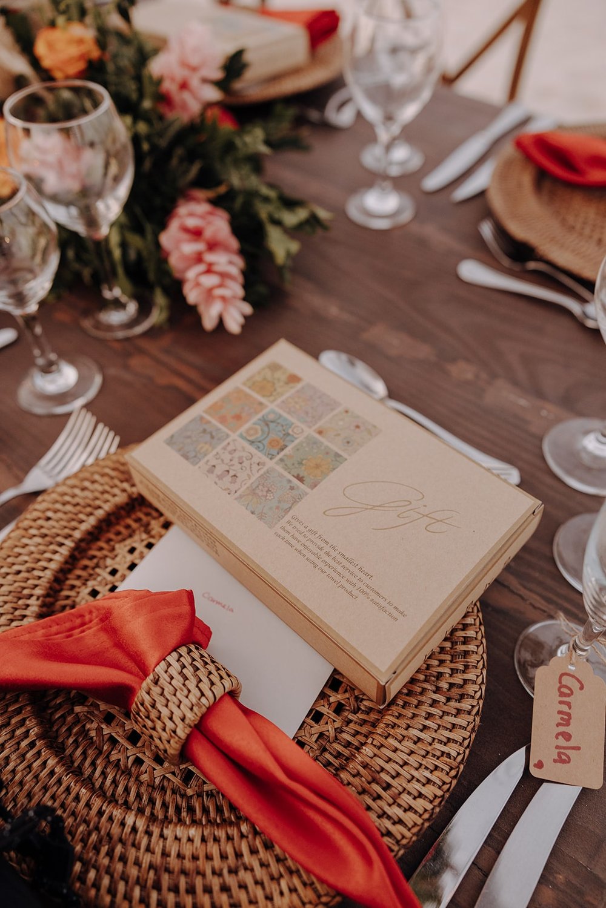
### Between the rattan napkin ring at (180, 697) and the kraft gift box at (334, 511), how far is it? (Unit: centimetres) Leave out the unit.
15.4

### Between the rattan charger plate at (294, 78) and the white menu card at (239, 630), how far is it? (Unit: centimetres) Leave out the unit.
77.3

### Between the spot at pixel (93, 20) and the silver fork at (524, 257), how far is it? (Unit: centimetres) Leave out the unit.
47.3

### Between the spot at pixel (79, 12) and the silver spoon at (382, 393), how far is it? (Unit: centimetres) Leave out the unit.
47.2

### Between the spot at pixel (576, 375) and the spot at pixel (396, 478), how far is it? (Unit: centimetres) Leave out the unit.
26.2

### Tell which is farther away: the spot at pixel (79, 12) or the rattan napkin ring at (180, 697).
spot at pixel (79, 12)

